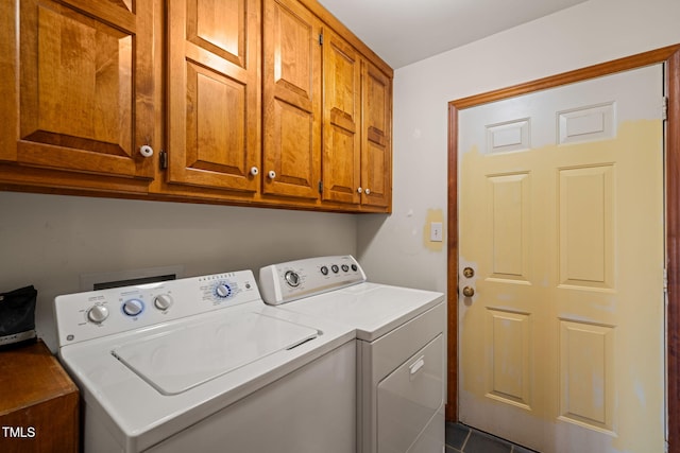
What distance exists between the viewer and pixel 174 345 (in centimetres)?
89

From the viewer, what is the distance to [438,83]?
199 cm

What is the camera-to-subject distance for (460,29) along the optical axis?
1738mm

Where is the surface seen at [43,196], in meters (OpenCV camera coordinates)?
(-1.01, -0.10, 1.04)

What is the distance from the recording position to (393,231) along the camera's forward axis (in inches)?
86.2

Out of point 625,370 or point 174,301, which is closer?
point 174,301

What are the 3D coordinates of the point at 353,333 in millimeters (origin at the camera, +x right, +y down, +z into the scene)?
(46, 370, 1047)

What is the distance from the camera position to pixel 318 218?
2.07 metres

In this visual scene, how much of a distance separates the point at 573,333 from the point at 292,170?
5.44 ft

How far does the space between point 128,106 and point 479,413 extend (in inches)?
90.2

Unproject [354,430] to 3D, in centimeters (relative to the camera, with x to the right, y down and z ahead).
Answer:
(5, 70, 104)

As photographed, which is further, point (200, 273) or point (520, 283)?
point (520, 283)

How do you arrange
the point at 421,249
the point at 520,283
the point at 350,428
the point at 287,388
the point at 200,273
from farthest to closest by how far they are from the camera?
1. the point at 421,249
2. the point at 520,283
3. the point at 200,273
4. the point at 350,428
5. the point at 287,388

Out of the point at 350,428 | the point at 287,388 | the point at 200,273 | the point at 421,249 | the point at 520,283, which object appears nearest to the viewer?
the point at 287,388

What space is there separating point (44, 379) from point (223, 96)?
97cm

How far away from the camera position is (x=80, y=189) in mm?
816

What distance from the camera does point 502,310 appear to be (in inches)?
70.3

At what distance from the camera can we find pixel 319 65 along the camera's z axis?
1530 mm

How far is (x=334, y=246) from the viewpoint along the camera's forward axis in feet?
7.23

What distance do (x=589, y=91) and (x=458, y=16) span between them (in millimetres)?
774

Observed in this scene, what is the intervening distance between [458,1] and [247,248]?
5.47ft

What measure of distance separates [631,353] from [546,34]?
1.68 meters

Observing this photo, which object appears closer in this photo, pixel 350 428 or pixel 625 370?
pixel 350 428
